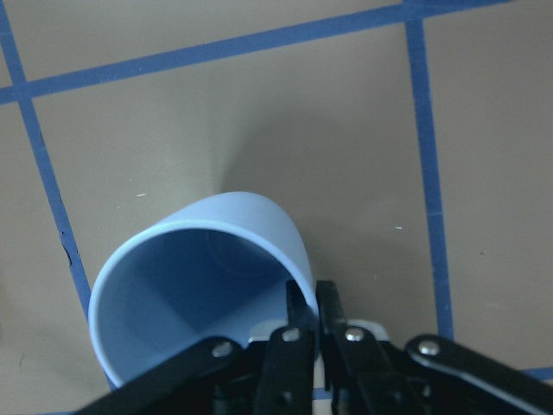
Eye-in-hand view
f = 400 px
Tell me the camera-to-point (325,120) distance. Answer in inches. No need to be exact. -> 9
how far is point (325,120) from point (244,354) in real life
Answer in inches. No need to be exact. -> 6
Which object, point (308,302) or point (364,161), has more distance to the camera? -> point (364,161)
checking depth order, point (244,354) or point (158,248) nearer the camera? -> point (244,354)
